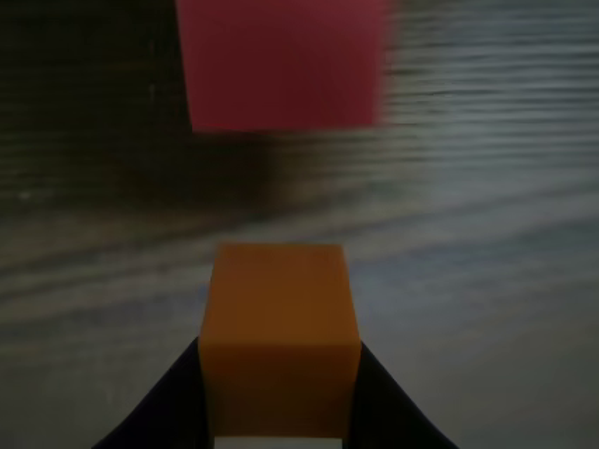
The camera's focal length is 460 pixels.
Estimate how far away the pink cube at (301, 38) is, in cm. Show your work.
Actual size ≈ 2.6 cm
Edge pixels: (180, 38), (386, 38)
Size in the image = 386 − 180 = 206 px
Depth = focal length × actual size / size in the image = 460 × 2.6 / 206 = 5.8 cm
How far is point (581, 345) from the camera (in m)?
0.153
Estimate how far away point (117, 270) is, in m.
0.139
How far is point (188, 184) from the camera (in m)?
0.125
